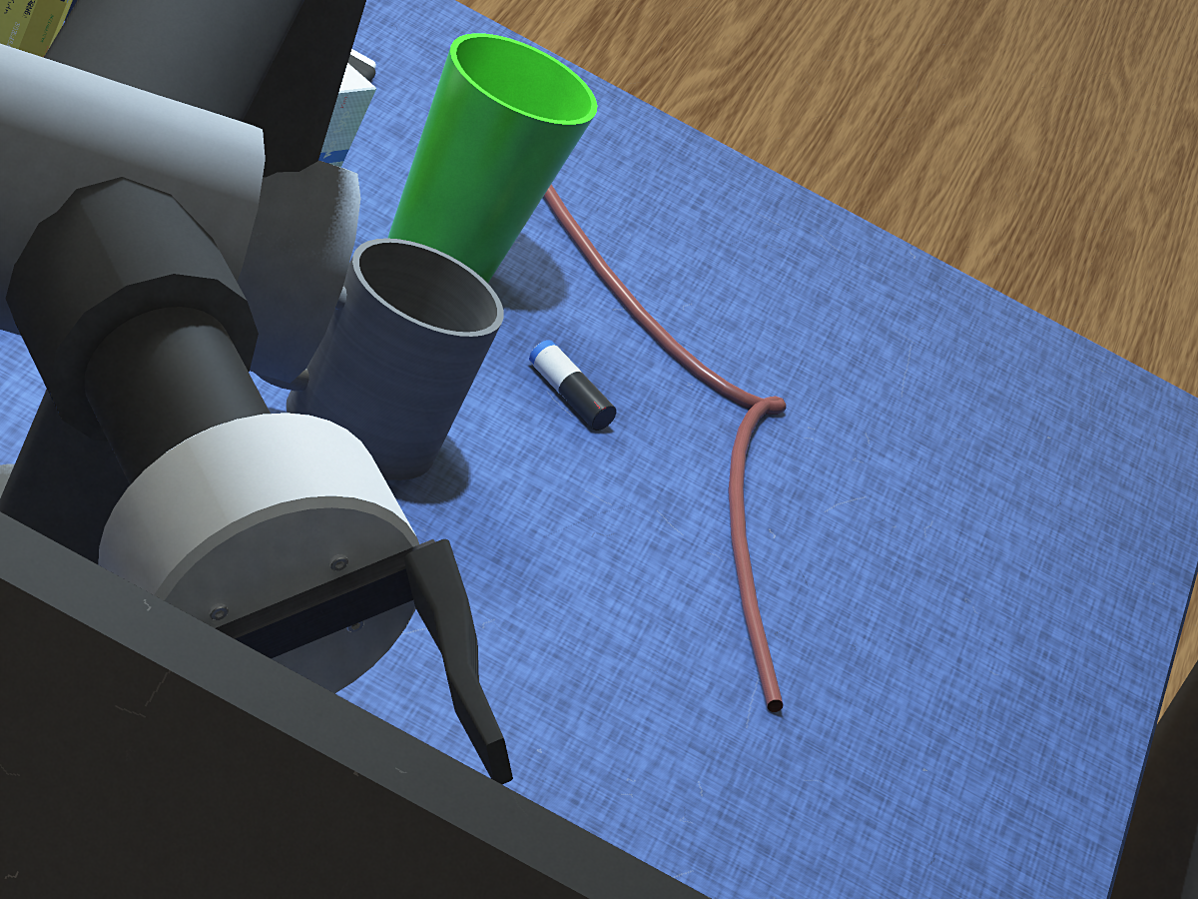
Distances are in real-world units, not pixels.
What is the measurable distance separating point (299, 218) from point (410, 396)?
0.279 m

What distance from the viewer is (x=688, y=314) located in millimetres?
1871

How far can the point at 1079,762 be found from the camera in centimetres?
167.9

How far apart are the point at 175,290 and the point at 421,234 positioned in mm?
712

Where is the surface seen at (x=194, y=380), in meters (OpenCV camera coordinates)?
(-0.110, -0.019, 1.039)

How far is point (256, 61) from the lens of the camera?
117.4 cm

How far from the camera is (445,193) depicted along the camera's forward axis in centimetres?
175.4

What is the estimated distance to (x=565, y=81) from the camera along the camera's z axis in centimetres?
178.2

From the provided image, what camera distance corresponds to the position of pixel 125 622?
737mm

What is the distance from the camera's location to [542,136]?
173.2 centimetres

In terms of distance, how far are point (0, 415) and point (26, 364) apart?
0.045 meters

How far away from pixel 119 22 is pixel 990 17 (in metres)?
3.058

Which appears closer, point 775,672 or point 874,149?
point 775,672

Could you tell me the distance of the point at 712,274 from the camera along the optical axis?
191.8cm

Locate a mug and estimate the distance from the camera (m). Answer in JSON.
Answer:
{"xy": [399, 353], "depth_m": 1.593}

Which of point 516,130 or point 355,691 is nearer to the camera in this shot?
point 355,691

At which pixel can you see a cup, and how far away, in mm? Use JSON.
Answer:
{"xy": [490, 148], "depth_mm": 1735}

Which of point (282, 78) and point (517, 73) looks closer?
point (282, 78)

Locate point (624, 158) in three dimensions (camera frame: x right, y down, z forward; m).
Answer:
(0.013, -0.151, 1.984)
